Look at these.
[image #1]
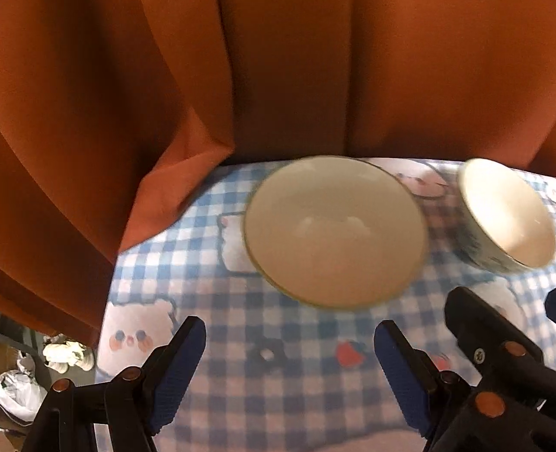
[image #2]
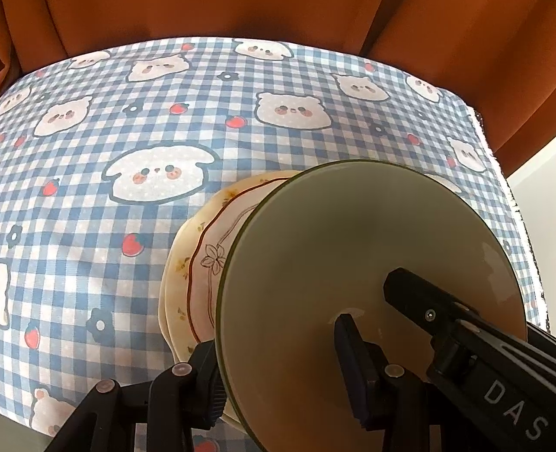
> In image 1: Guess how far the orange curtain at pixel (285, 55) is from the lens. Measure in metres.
Estimated at 0.184 metres.
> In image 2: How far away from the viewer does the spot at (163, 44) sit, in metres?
About 0.368 metres.
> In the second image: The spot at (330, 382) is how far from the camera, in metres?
Around 0.107 metres.
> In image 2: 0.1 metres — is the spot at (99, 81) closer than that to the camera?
no
